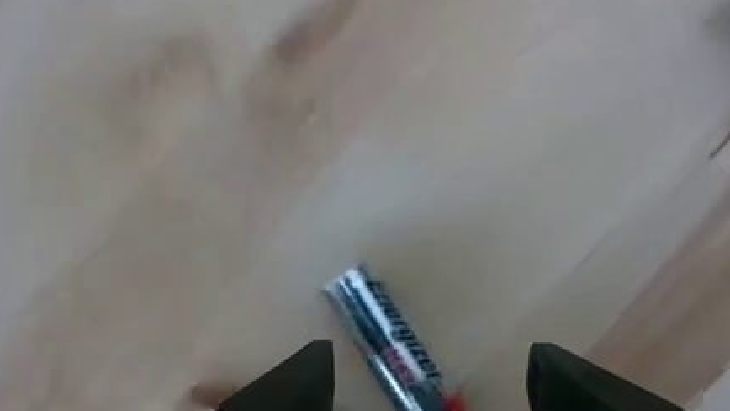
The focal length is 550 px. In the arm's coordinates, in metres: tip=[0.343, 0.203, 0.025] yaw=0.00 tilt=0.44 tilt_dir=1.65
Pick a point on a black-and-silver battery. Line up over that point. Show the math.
Black-and-silver battery: at (406, 393)
Spot straight below the gripper: (433, 364)
Offset right in the picture ≈ -0.006 m
Offset up in the picture ≈ -0.006 m
Picture right, in the arm's axes = (cos(yaw), sin(yaw)) = (cos(0.00), sin(0.00)) = (1.000, 0.000)
Picture up, in the arm's axes = (-sin(yaw), cos(yaw)) = (0.000, 1.000)
Move = offset right * picture right + offset up * picture up = -0.006 * (1.000, 0.000) + (-0.006) * (0.000, 1.000) = (-0.006, -0.006) m
New position = tip + move = (0.343, 0.203) + (-0.006, -0.006) = (0.337, 0.197) m
Length of the move = sqrt((-0.006)^2 + (-0.006)^2) = 0.008 m
Lined up before the move (within 0.02 m)? 0.008 < 0.02, so yes
